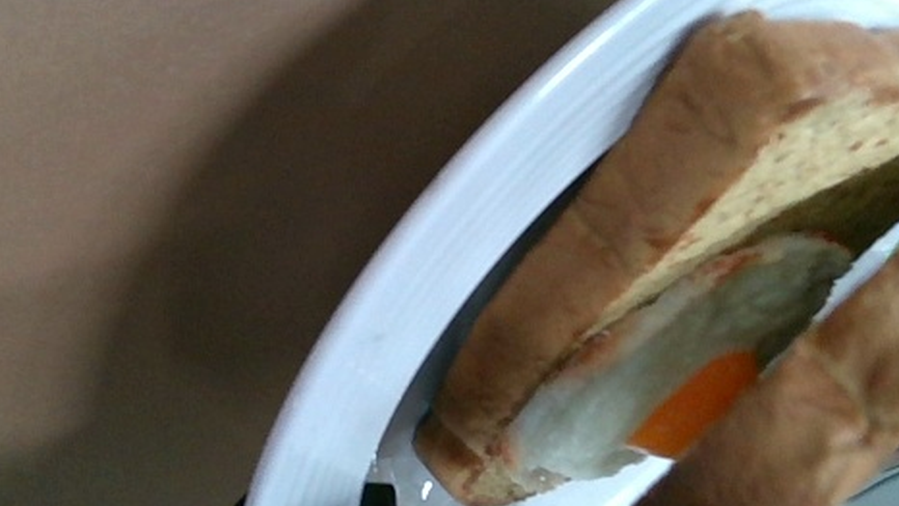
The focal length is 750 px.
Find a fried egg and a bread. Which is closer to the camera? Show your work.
Fried egg: pixel (645, 387), depth ≈ 15.4 cm
Bread: pixel (776, 126), depth ≈ 10.7 cm
Depths: 10.7 < 15.4
Closer to the camera: bread
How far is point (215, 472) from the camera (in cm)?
16.4
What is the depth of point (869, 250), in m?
0.182
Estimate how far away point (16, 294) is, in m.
0.116
